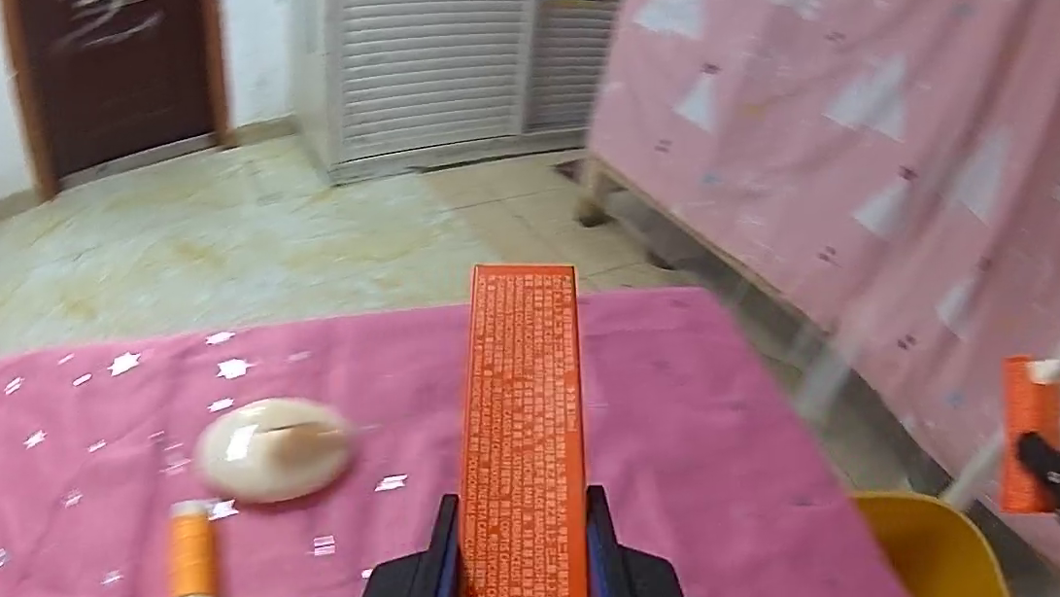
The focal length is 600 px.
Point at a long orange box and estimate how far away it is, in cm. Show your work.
Pixel: (523, 461)
Edge pixels: (461, 474), (586, 474)
Span in the image = 586 - 461 = 125 px
True span ~ 2.4 cm
Distance = focal length * true span / span in the image = 600 * 2.4 / 125 = 11.5 cm
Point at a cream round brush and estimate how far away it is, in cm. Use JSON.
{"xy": [277, 453], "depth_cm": 26.6}
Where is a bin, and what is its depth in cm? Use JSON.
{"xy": [945, 578], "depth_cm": 43.5}
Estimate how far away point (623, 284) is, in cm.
173.2
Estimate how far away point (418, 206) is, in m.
1.949
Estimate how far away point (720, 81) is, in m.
1.342
